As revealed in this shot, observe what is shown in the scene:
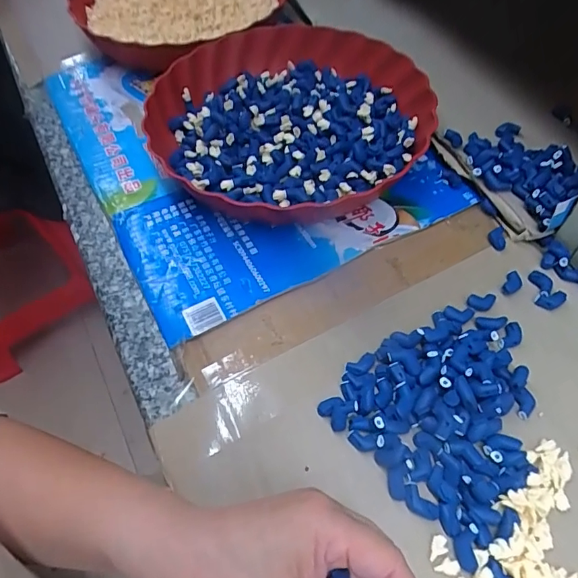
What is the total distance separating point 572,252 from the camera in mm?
357

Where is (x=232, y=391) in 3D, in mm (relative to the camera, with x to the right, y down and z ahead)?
(-37, 68, 313)

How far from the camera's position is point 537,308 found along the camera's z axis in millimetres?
343

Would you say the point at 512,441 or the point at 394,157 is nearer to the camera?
the point at 512,441

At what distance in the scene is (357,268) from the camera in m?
0.370

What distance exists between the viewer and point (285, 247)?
383 millimetres

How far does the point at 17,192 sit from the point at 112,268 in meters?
0.759

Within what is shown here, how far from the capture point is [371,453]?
28.7 cm

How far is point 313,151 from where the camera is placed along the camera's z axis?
394 mm

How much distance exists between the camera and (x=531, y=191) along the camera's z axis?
1.212ft

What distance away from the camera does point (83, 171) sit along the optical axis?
46.3cm

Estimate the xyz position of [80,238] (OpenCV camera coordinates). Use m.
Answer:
(-0.181, -0.044, 0.410)

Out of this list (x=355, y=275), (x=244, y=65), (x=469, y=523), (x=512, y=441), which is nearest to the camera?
(x=469, y=523)

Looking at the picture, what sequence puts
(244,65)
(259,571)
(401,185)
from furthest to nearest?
(244,65), (401,185), (259,571)

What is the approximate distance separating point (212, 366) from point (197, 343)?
22 millimetres

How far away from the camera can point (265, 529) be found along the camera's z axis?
21.2 centimetres

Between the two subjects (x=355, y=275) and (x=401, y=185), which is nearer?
(x=355, y=275)

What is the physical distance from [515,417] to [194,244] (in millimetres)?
263

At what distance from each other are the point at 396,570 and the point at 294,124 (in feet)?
1.114

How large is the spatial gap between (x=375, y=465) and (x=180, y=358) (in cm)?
14.7

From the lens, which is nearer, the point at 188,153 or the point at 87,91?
the point at 188,153

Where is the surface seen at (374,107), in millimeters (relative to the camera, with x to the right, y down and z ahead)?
(79, -168, 439)

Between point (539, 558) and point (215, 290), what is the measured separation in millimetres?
257
